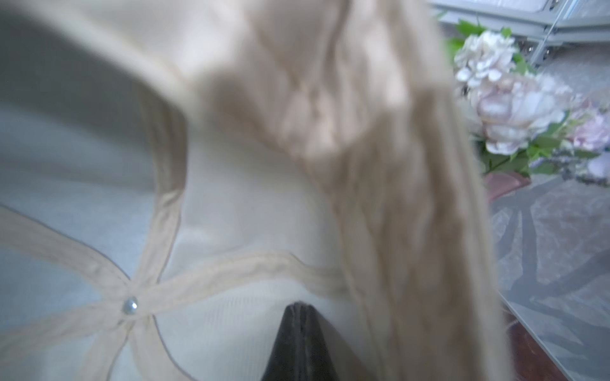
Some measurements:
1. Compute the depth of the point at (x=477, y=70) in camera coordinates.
around 16.7cm
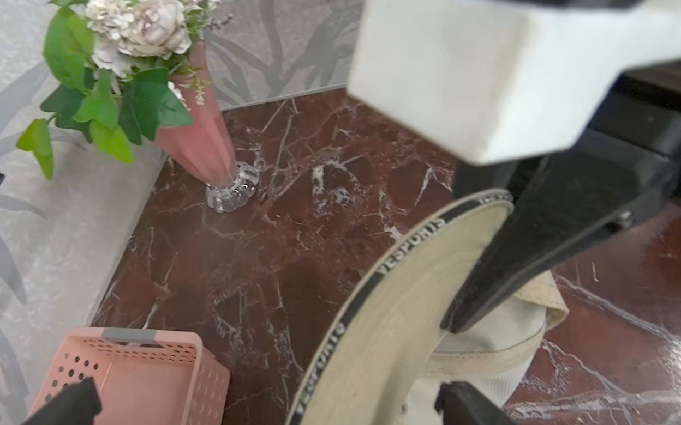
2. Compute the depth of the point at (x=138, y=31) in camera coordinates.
around 30.3cm
